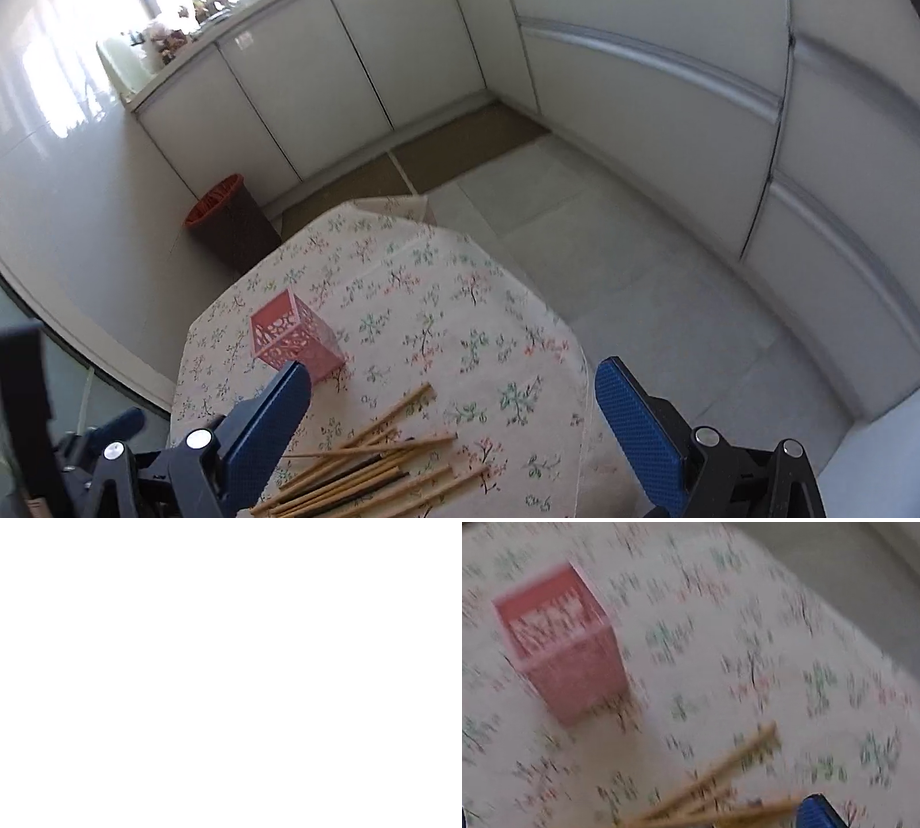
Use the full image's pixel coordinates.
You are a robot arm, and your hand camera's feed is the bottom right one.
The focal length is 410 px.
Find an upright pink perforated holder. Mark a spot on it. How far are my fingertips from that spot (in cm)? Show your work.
Where the fingertips would meet: at (632, 793), depth: about 13.1 cm
Upright pink perforated holder: at (567, 645), depth: about 25.8 cm
Ahead = object depth - fingertip depth = 25.8 - 13.1 = 12.7 cm
Right of the fingertips: about -4.1 cm
Down from the fingertips: about -6.1 cm
Straight-line distance = sqrt(ahead^2 + right^2 + down^2) = sqrt(12.7^2 + (-4.1)^2 + (-6.1)^2) = 14.7 cm
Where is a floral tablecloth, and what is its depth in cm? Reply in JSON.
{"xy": [475, 758], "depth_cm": 33.5}
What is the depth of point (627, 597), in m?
0.41
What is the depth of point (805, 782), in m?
0.29
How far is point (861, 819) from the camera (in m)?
0.27
